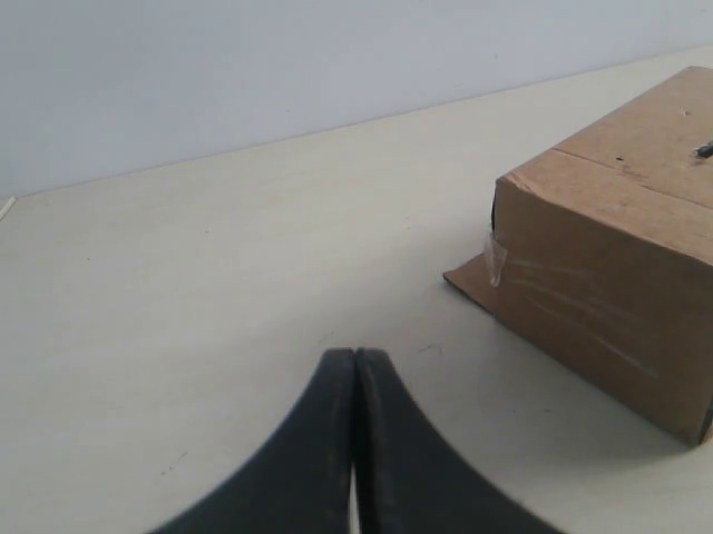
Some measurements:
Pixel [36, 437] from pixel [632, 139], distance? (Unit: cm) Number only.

40.9

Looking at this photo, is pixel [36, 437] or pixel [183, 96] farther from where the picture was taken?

pixel [183, 96]

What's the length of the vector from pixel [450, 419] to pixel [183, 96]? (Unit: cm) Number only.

48.2

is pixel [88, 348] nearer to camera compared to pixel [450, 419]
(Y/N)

N

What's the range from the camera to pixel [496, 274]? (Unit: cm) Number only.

33.6

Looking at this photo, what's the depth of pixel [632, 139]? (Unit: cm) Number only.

31.5

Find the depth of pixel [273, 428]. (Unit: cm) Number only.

32.7

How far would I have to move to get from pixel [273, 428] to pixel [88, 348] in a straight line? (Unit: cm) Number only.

18.1

